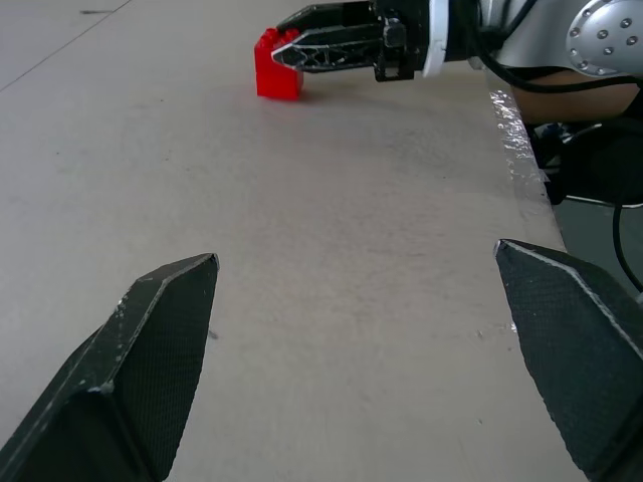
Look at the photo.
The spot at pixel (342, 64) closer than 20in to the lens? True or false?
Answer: true
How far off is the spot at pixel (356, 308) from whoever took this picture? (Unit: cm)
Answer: The camera is 18.9cm from the spot at pixel (356, 308).
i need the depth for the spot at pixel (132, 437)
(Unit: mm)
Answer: That's 61mm.
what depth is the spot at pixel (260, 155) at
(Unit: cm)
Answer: The camera is 26.4cm from the spot at pixel (260, 155).
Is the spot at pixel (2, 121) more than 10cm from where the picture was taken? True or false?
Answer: true
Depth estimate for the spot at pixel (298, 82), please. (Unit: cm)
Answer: 31.0cm.
